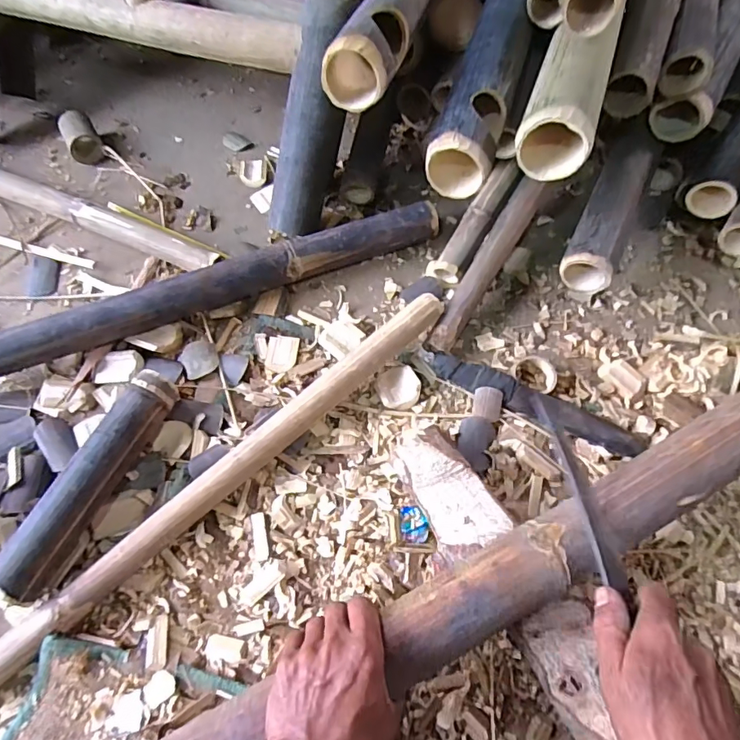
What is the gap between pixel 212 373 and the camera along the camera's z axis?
620 millimetres

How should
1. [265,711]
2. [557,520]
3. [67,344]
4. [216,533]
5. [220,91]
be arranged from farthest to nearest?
[220,91] > [67,344] > [216,533] > [557,520] > [265,711]

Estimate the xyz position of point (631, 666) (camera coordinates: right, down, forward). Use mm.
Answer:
(179, 203, 347)

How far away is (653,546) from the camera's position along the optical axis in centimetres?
53.7

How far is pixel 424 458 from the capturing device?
51.6 centimetres

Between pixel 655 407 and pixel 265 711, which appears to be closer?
pixel 265 711

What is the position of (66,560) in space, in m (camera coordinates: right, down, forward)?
(-0.320, 0.201, 0.504)

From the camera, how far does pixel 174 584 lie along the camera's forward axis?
0.514 m

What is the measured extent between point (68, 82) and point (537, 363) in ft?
3.215

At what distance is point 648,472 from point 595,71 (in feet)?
1.275

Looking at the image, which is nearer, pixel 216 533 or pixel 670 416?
pixel 216 533

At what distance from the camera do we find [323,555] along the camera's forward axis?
536mm

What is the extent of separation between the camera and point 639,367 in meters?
0.635

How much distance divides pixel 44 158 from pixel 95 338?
0.434 m

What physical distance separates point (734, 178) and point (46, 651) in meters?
0.899

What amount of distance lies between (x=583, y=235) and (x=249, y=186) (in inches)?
19.79

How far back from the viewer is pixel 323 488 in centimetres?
56.2

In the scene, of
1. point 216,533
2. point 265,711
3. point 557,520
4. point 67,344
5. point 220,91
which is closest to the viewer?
point 265,711

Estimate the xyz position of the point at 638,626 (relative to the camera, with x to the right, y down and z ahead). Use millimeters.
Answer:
(193, 185, 365)

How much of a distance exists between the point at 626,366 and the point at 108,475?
2.060ft

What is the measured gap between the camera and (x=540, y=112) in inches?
18.28

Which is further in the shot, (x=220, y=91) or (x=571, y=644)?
(x=220, y=91)

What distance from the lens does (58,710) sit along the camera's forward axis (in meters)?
0.459
